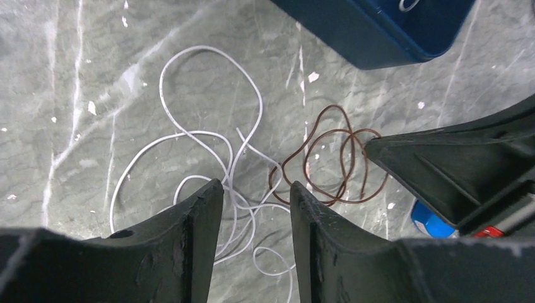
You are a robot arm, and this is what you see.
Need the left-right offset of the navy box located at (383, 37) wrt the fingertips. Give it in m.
Roughly 0.073m to the right.
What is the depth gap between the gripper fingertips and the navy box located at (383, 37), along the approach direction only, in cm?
Roughly 7.0cm ahead of the tips.
